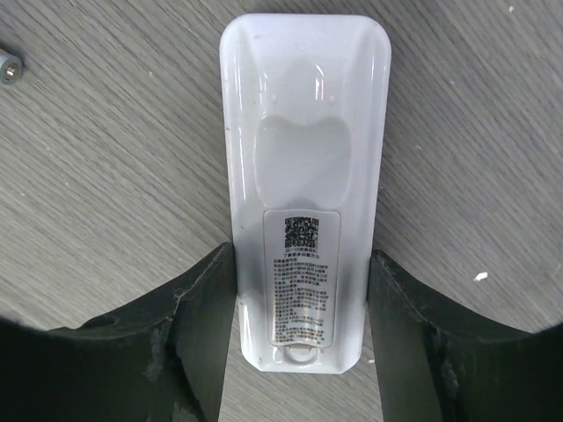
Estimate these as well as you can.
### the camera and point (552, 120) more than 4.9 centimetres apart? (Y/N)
Y

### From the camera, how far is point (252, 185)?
12.0 centimetres

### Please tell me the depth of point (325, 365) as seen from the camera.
14.4 centimetres

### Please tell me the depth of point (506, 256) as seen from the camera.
14.2 centimetres

